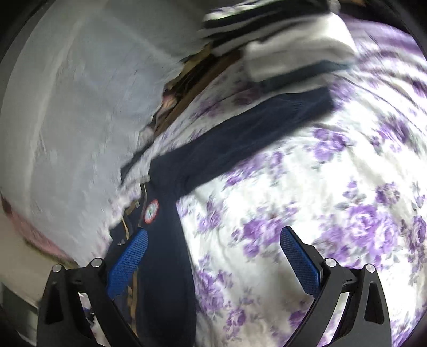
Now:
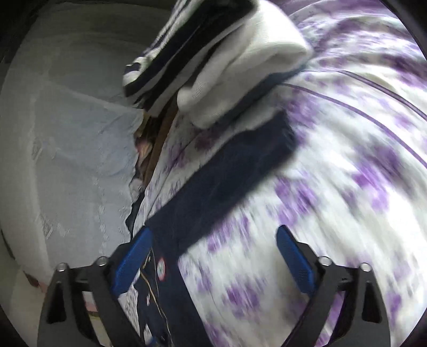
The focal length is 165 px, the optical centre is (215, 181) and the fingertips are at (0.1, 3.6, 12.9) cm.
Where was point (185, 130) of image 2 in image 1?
[227, 87]
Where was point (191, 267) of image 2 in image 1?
[194, 206]
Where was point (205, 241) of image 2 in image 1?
[224, 178]
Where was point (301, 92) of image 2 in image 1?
[343, 80]
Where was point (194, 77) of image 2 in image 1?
[266, 37]
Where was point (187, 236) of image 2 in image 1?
[201, 172]
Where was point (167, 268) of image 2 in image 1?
[160, 209]
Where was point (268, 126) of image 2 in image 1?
[312, 93]
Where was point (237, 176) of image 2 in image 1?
[274, 122]
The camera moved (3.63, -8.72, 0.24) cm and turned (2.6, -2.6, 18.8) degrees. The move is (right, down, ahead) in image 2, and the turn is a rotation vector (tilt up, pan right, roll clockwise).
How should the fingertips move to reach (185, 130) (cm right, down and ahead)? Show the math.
Match in image 1: (227, 87)
Lens distortion: too large to triangulate
Depth: about 34.5 cm
Right of the camera: about -6.6 cm
Down from the camera: about -11.1 cm
Offset = (right, down, depth) - fingertips = (-6.6, -11.1, 34.5) - (0.1, 3.6, 12.9) = (-6.7, -14.7, 21.6) cm
Would closing now pinch that exact spot? no
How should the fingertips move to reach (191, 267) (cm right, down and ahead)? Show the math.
Match in image 1: (194, 206)
Lens distortion: too large to triangulate
Depth: about 24.7 cm
Right of the camera: about -4.1 cm
Down from the camera: about 14.5 cm
Offset = (right, down, depth) - fingertips = (-4.1, 14.5, 24.7) - (0.1, 3.6, 12.9) = (-4.2, 10.9, 11.8) cm
Would closing now pinch that exact spot? no
